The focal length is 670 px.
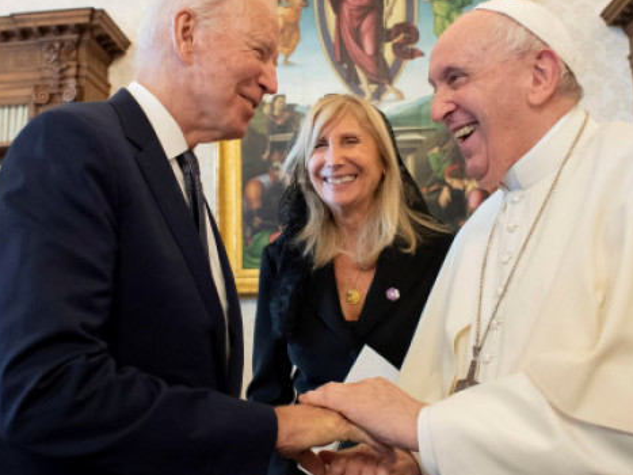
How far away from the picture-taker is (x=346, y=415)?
1.37m

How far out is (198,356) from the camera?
1.27 metres

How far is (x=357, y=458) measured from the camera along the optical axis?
1.58 meters

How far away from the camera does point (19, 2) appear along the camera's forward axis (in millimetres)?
4879

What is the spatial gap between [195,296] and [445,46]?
0.94 metres

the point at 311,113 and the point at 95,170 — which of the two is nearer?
the point at 95,170

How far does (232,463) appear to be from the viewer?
113 cm

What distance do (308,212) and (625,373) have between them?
1.52 m

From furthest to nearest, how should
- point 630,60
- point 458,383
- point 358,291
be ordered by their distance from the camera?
1. point 630,60
2. point 358,291
3. point 458,383

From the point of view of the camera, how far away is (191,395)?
44.5 inches

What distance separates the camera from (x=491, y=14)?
65.9 inches

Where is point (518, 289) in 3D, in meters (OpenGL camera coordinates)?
(0.44, -0.11, -1.43)

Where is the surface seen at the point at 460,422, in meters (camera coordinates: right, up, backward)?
(0.26, -0.33, -1.17)

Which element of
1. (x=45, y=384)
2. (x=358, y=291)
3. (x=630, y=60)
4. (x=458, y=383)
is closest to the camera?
(x=45, y=384)

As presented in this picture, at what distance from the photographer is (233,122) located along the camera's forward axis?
168cm

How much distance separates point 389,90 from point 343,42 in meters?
0.45

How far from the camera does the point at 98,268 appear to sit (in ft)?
3.70

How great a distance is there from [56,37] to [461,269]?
3443 millimetres

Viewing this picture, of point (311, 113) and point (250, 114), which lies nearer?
point (250, 114)

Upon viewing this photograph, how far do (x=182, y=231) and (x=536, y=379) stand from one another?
0.72 metres

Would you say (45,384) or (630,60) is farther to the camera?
(630,60)

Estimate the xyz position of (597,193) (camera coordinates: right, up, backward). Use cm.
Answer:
(58, 9, -132)

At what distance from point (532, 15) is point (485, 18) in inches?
4.5
